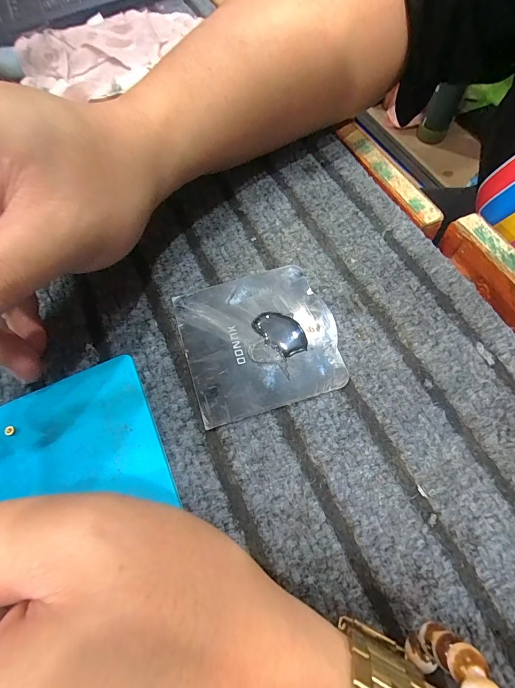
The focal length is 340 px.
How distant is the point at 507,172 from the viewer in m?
0.218

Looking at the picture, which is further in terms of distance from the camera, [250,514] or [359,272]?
[359,272]

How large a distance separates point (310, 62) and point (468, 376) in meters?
0.187

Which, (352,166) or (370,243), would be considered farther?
(352,166)

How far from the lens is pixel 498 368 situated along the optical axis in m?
0.167

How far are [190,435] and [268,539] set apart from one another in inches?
2.19

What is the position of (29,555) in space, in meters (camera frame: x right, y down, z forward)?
(-0.054, 0.050, 0.081)

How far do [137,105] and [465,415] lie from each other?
21.2 cm

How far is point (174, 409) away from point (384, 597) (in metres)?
0.117

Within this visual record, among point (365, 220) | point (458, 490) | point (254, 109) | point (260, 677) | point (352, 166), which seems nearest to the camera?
point (260, 677)

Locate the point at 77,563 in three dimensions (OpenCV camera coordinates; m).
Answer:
(-0.040, 0.049, 0.077)

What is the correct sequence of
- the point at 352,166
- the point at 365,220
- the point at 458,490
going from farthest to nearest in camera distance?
the point at 352,166 > the point at 365,220 > the point at 458,490

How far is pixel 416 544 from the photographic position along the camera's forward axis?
0.454 feet

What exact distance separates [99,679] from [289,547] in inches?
3.65

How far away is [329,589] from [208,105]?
0.226 m

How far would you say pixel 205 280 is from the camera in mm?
199

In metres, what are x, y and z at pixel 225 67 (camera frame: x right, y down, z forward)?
(-0.016, -0.140, 0.173)

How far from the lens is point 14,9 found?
13.22 inches

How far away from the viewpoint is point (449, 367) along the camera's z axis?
0.552ft

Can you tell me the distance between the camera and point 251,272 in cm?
19.9

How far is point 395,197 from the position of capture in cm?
22.0

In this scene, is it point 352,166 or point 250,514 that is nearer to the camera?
point 250,514

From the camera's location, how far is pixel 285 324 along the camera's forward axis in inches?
7.13
